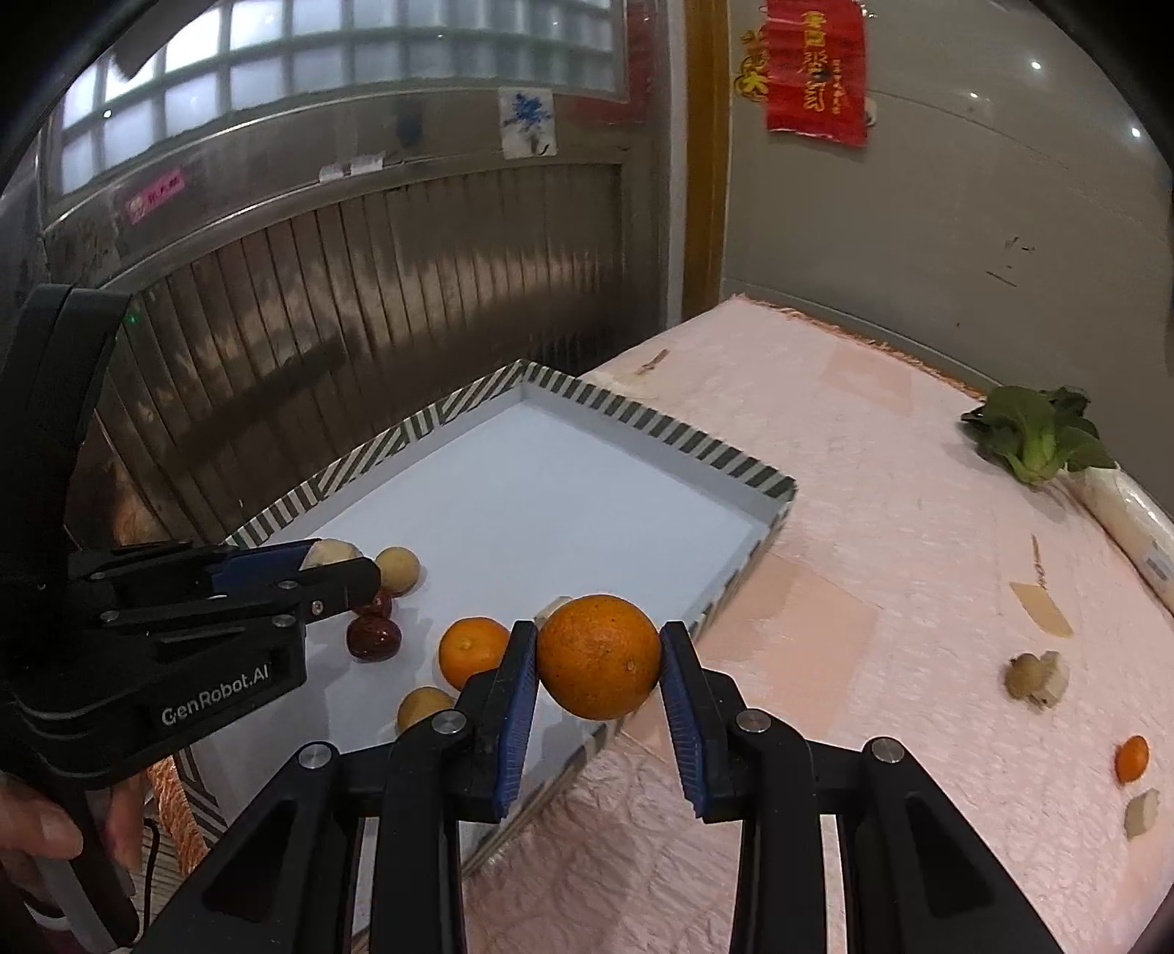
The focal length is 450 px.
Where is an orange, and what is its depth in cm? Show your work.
Position in the image: (596, 643)
Edges: (598, 595), (598, 720)
Size in the image = 720 - 595 = 125 px
True size ~ 3.2 cm
Depth = focal length * true size / size in the image = 450 * 3.2 / 125 = 11.5 cm
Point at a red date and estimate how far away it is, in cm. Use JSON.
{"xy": [373, 637], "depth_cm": 19.1}
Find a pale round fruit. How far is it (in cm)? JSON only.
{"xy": [397, 564], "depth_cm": 21.6}
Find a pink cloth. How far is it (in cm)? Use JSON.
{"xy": [882, 617], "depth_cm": 20.6}
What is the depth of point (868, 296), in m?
0.553
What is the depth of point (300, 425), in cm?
33.4
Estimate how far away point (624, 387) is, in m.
0.375
